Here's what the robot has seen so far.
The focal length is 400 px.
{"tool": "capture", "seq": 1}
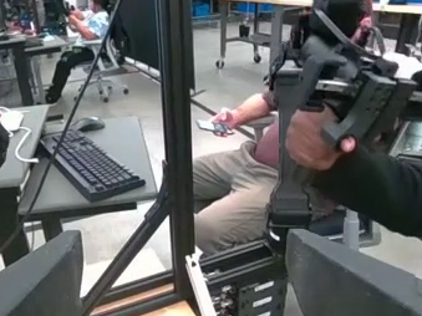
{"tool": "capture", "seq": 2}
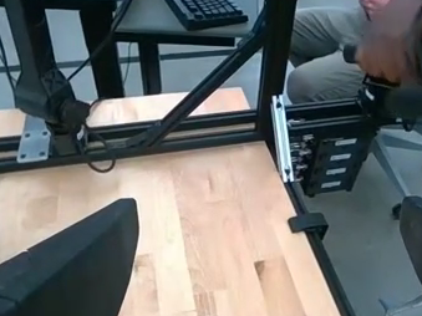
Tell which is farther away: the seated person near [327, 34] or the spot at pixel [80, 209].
The seated person near [327, 34]
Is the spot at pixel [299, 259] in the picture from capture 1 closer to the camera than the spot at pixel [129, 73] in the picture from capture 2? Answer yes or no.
Yes
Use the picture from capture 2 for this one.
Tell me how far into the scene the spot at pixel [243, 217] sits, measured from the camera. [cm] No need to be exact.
65cm
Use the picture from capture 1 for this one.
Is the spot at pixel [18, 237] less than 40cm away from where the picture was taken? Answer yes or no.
No
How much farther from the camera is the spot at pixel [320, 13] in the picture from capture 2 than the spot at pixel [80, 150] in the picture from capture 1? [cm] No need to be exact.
43cm
